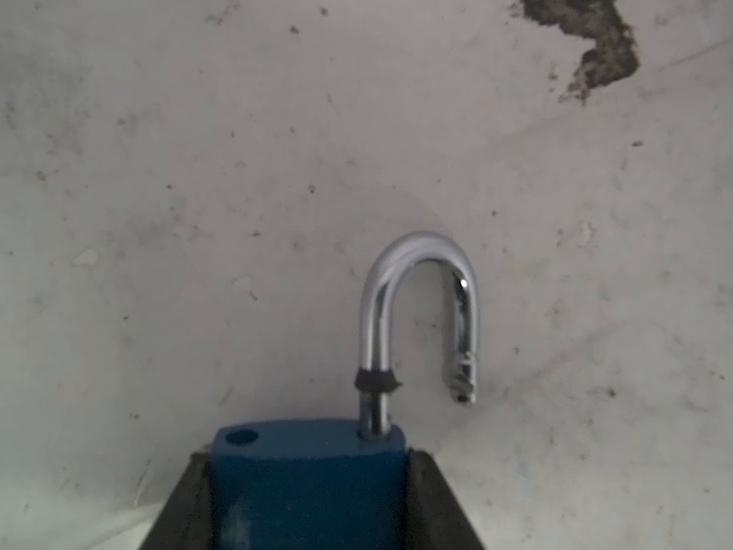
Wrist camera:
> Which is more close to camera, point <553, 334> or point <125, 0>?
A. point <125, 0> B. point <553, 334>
A
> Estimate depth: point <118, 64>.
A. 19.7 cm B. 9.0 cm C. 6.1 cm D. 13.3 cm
B
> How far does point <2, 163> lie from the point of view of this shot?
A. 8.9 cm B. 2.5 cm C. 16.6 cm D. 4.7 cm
A
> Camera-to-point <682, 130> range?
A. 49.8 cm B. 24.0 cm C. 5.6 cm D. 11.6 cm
D
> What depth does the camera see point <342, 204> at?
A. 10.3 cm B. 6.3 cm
A
